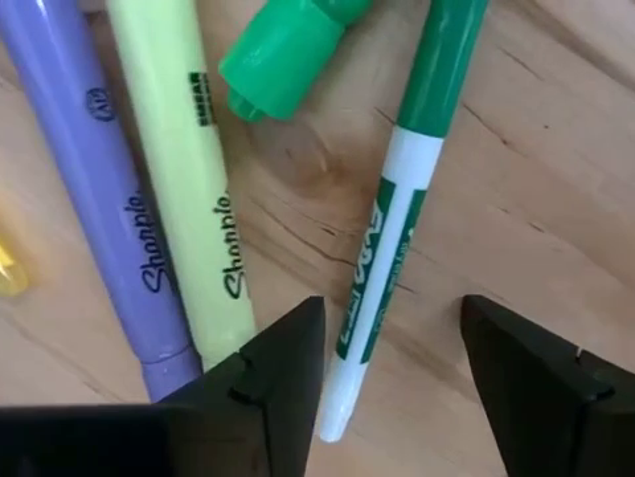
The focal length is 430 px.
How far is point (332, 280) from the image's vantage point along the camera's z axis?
0.106 m

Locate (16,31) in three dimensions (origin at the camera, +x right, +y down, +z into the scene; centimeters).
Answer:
(-5.9, -4.1, 8.9)

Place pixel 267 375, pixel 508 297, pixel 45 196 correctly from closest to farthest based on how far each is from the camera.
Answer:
pixel 267 375 < pixel 508 297 < pixel 45 196

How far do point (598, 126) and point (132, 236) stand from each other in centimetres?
10.3

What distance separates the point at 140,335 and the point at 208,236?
0.033 m

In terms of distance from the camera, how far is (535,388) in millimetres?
68

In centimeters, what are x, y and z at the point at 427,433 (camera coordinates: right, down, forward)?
(3.0, 5.2, 11.2)

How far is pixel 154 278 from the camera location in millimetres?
106

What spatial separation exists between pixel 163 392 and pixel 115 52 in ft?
0.273

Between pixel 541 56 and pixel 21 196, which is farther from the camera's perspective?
pixel 21 196

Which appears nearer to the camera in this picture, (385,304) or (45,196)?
(385,304)

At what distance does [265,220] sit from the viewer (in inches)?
4.10

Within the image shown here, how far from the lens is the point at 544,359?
2.63 inches

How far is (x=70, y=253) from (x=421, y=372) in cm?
10.0

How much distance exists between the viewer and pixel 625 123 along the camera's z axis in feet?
0.256

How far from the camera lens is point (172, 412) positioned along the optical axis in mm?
37

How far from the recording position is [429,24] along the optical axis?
0.075m
